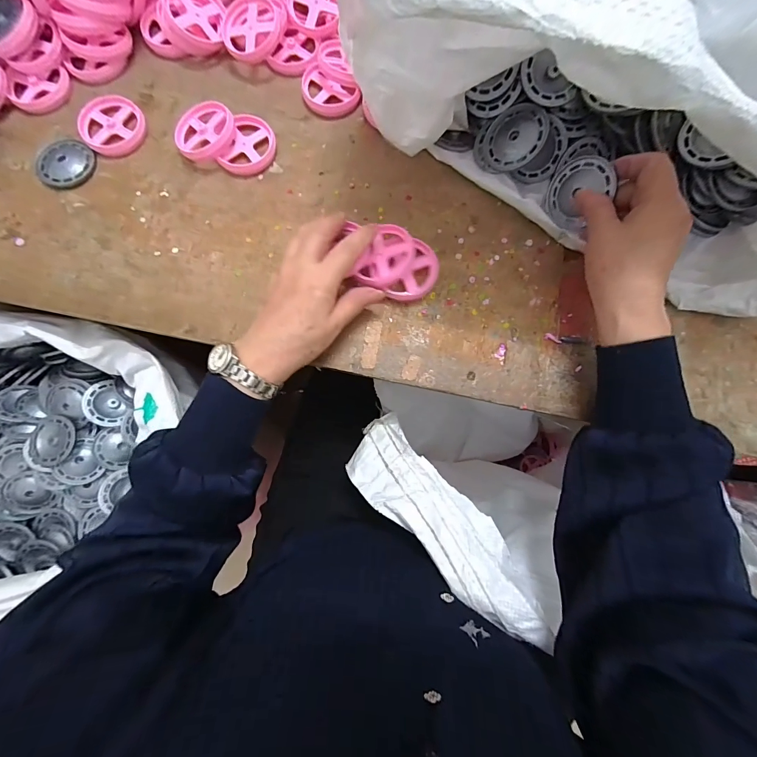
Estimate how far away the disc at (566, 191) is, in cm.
31.8
